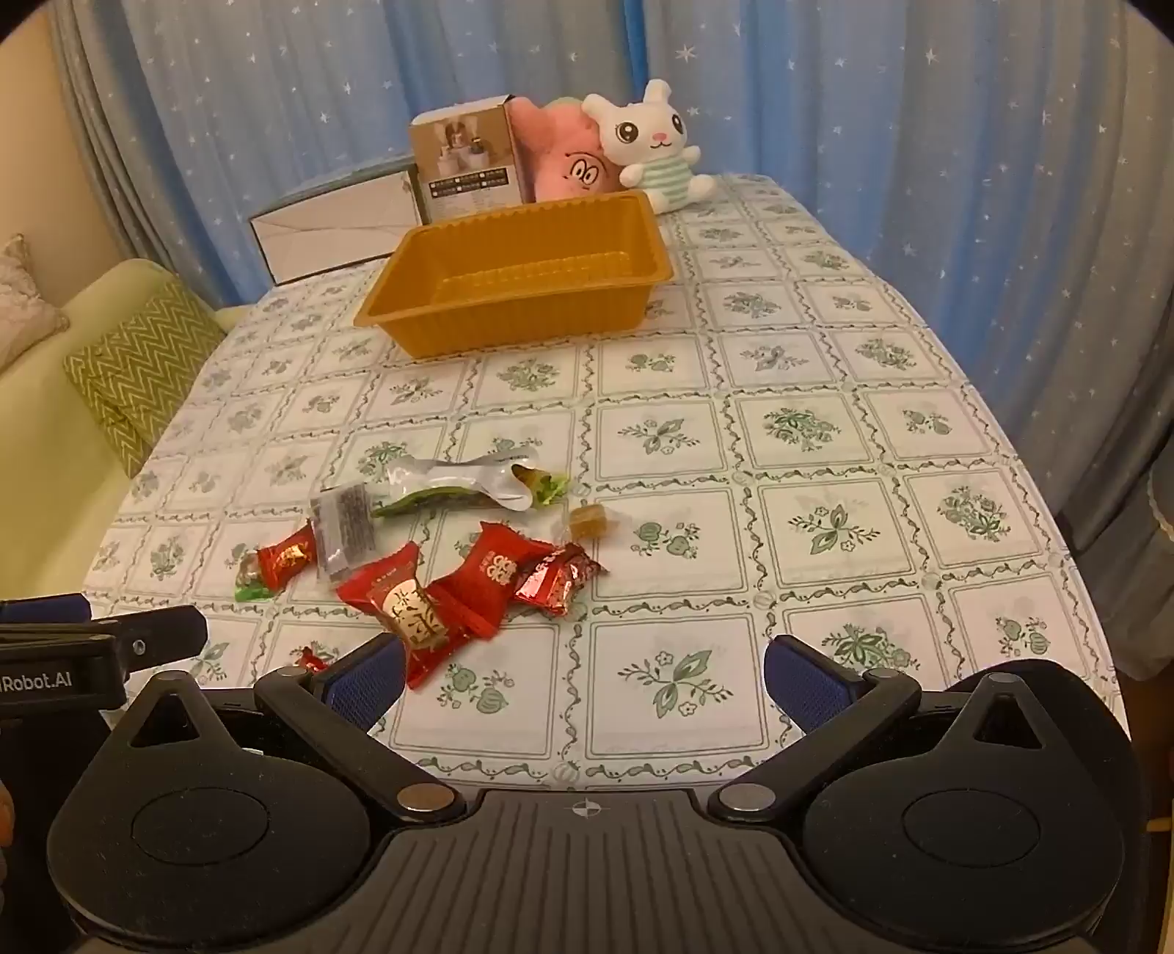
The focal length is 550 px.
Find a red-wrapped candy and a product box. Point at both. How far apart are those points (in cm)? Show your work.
Red-wrapped candy: at (552, 584), depth ~ 28.9 cm
Product box: at (467, 153), depth ~ 60.5 cm
Offset in the image plane ~ 52.7 cm
Depth offset = 60.5 - 28.9 = 31.6 cm
Straight-line distance = sqrt(offset in the image plane**2 + depth offset**2) = sqrt(52.7**2 + 31.6**2) = 61.4 cm
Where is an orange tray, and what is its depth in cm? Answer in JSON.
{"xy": [577, 266], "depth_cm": 55.7}
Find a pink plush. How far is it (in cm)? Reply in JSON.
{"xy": [569, 164], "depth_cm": 62.3}
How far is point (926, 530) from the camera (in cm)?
28.7
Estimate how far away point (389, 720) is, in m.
0.262
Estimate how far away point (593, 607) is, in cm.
29.3
